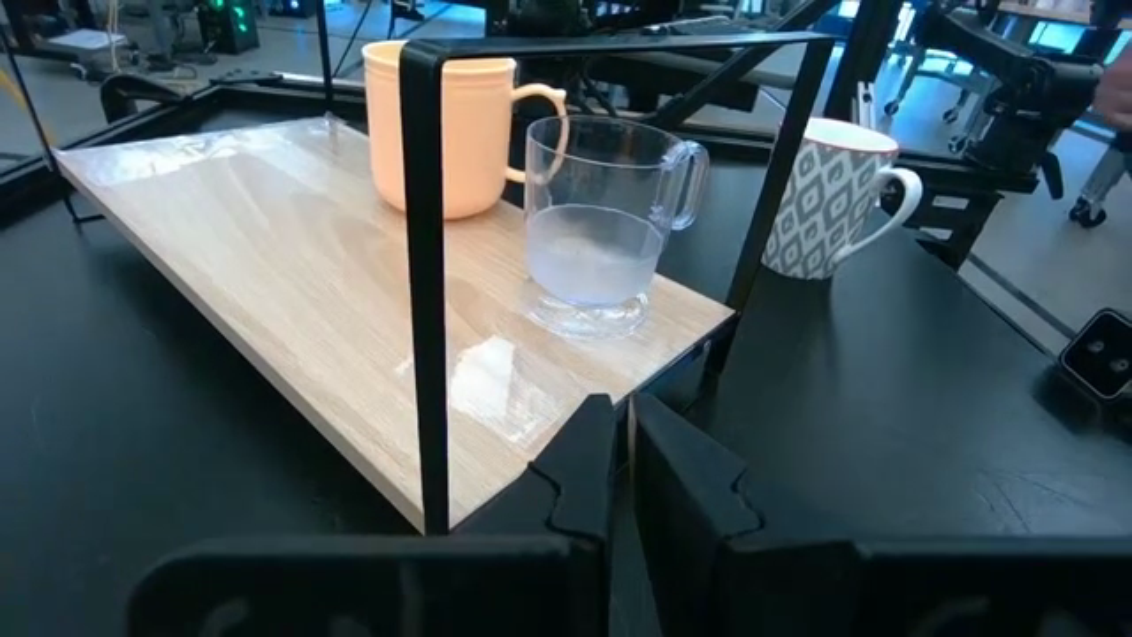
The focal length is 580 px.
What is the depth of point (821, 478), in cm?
27.9
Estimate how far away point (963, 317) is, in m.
0.43
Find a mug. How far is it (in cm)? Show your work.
Pixel: (842, 170)
Endpoints: (824, 279), (874, 131)
Size in the image = √((874 − 824)² + (279 − 131)²) = 156 px
Actual size ≈ 11.3 cm
Depth = focal length × actual size / size in the image = 580 × 11.3 / 156 = 42.0 cm
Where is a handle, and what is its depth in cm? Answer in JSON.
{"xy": [890, 174], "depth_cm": 38.7}
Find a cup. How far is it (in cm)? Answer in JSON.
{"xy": [614, 186], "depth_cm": 23.9}
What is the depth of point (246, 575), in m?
0.04
